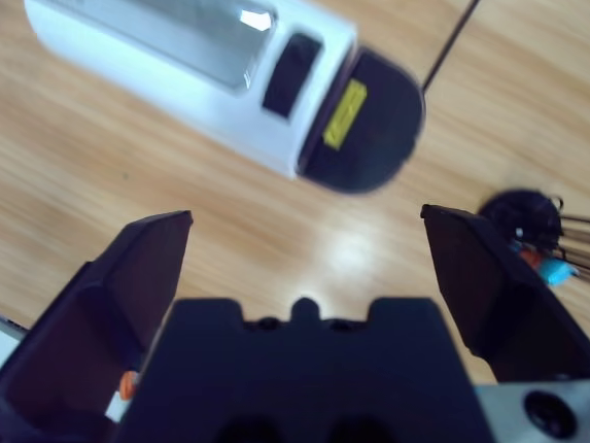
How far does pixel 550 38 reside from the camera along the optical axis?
353 millimetres

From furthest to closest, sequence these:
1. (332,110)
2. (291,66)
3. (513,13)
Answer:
(513,13) → (332,110) → (291,66)

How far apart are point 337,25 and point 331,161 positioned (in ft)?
0.280

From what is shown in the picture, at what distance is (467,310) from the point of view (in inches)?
3.45

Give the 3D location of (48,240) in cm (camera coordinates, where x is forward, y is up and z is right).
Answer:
(43.3, -2.6, -34.0)

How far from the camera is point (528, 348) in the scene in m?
0.068

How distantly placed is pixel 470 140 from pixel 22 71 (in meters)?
0.583

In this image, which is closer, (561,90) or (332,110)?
(332,110)

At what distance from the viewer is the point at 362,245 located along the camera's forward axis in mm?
405

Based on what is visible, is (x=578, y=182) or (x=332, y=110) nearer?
(x=332, y=110)

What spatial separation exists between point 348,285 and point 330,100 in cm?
26.4

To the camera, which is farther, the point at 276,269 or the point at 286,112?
the point at 276,269

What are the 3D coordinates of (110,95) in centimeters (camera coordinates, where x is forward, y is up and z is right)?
(40.1, 16.0, -23.4)

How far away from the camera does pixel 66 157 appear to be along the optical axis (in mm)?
416

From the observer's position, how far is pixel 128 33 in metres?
0.179

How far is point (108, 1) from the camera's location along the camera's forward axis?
176 mm

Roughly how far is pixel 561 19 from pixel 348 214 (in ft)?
1.144

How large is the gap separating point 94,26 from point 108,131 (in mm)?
259

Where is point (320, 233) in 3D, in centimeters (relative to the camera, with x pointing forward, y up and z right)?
(40.7, -1.6, 3.4)

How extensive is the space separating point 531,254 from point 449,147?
156mm

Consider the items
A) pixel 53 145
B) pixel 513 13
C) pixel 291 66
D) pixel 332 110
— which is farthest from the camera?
pixel 53 145

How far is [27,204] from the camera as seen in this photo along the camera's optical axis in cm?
42.9

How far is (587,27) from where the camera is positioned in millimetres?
347
